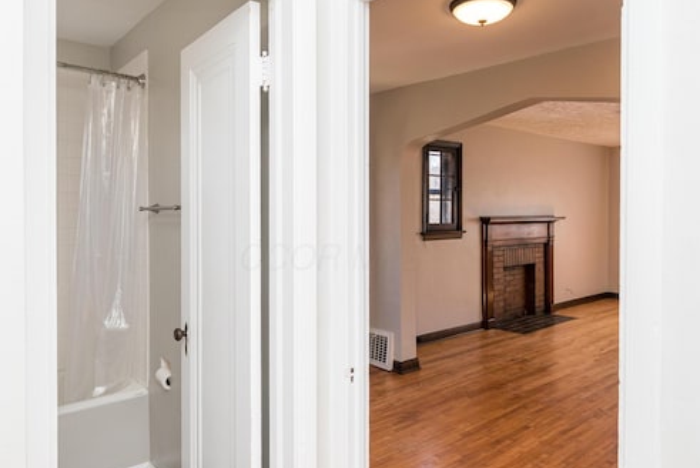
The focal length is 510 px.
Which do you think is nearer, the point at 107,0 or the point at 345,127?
the point at 345,127

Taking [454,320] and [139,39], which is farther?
[454,320]

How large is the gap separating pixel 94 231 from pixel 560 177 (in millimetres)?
6844

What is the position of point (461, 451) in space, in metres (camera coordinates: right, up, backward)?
(0.68, -1.34, -3.09)

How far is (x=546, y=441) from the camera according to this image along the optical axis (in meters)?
3.24

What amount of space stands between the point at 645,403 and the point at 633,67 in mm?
585

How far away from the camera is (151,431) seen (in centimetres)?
276

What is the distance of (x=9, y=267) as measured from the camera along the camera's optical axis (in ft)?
3.12

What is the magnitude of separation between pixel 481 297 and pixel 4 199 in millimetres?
6036

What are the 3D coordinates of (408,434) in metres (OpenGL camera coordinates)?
(0.39, -1.34, -3.34)

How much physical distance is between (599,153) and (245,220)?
8.51 m

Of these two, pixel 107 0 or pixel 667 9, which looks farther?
pixel 107 0

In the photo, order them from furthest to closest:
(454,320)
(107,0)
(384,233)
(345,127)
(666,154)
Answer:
(454,320) > (384,233) > (107,0) > (345,127) > (666,154)

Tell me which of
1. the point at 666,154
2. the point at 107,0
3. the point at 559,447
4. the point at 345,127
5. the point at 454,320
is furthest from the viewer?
the point at 454,320

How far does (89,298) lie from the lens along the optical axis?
9.19 ft

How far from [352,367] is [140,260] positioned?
177 centimetres

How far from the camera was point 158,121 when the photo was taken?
2.63 m

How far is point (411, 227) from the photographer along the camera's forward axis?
5003 mm

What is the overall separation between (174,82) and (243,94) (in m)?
1.03

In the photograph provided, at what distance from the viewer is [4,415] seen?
0.94 metres

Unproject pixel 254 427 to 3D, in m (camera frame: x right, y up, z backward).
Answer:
(-0.30, -0.61, -1.55)

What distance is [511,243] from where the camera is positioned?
268 inches

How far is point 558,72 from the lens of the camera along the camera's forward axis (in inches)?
144
